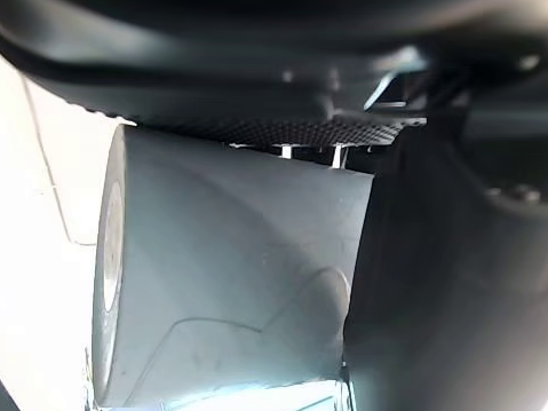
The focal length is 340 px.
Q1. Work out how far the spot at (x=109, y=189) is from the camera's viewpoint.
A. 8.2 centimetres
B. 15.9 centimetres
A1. A.

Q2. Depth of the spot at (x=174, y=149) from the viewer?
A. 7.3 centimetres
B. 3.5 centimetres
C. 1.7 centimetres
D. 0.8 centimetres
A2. A.

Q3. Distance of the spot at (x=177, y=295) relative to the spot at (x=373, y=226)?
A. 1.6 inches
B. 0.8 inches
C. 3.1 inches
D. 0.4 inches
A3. A.

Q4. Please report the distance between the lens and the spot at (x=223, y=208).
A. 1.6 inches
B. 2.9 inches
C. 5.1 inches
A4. B.

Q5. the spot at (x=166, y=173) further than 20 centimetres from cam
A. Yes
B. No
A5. B.

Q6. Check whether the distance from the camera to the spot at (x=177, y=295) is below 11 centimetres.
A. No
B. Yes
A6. B.

